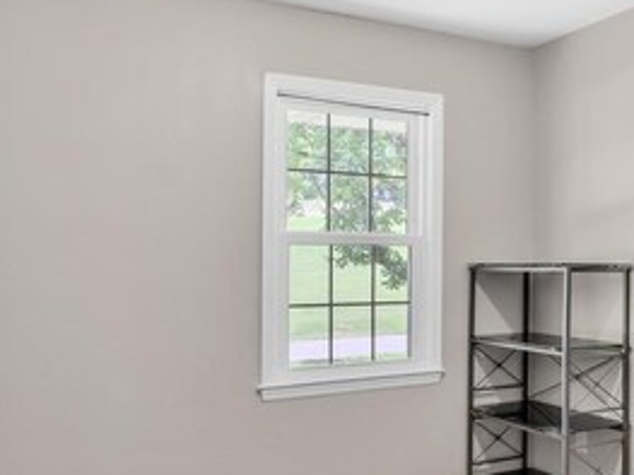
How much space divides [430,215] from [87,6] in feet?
5.88

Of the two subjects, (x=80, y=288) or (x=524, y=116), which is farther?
(x=524, y=116)

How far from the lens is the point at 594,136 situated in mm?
3692

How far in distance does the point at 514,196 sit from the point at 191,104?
69.2 inches

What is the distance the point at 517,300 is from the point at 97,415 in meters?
2.15

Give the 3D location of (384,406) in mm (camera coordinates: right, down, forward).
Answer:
(348, 842, 3828)

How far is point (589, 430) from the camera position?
343 centimetres

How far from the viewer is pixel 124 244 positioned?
341 centimetres

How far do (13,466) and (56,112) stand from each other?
4.57ft

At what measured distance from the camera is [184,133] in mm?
3508

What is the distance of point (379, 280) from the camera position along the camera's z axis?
3.91 m

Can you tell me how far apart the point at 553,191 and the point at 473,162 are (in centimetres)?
46

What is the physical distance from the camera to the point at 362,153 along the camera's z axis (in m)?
3.89

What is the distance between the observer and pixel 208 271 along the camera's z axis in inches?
139

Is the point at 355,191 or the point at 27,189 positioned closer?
the point at 27,189

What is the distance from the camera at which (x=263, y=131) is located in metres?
3.63

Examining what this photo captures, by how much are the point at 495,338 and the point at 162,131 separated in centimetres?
194

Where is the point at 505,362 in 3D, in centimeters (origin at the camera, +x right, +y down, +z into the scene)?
(103, 69, 410)

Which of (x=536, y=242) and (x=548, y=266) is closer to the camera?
(x=548, y=266)

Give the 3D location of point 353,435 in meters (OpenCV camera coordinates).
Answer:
(0.19, 0.96, 3.76)

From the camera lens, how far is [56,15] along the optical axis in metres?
3.34
